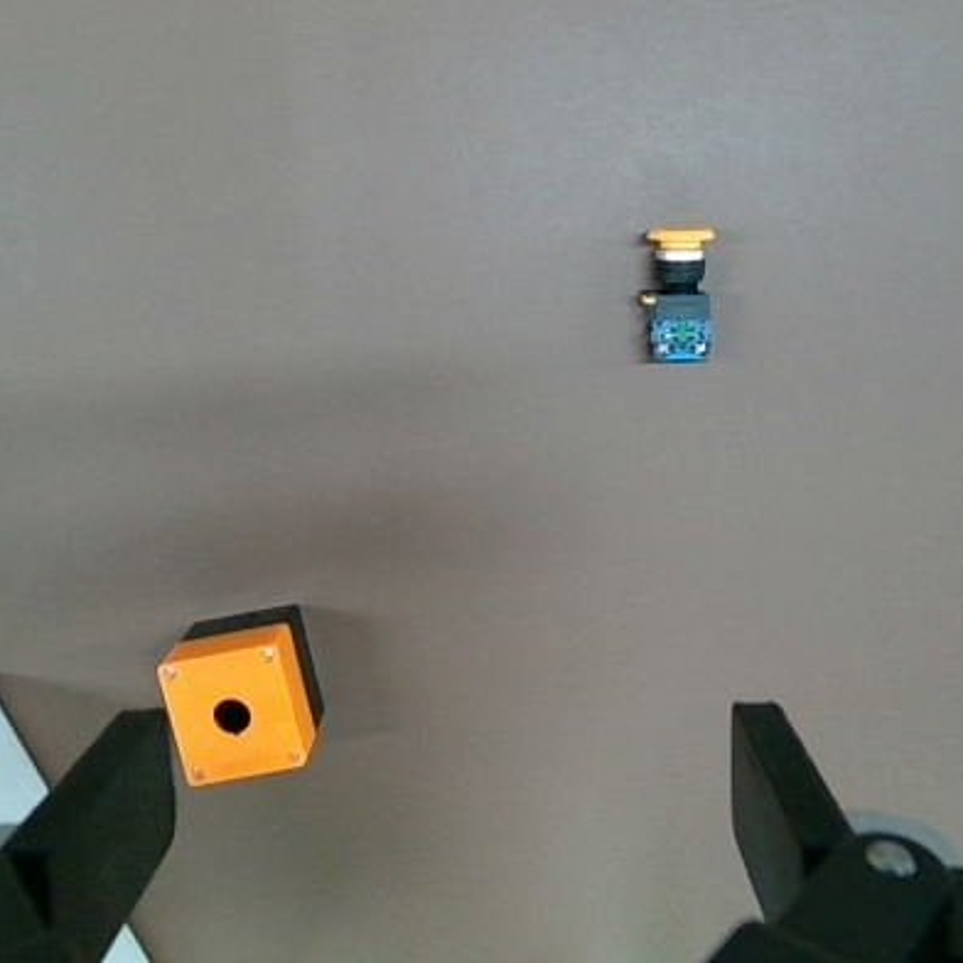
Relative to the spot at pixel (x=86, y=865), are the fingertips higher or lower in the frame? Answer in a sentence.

The fingertips are higher in the frame.

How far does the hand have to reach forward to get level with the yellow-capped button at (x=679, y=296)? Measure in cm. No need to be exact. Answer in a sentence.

Ignoring sideways offset, the yellow-capped button at (x=679, y=296) is ahead of the fingertips along the approach axis by 39 cm.

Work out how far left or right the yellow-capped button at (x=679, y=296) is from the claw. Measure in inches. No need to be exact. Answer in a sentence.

The TCP must translate sideways to align with the yellow-capped button at (x=679, y=296), by 4 in to the right.

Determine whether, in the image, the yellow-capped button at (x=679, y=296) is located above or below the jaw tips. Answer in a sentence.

In the image, the yellow-capped button at (x=679, y=296) is above the jaw tips.

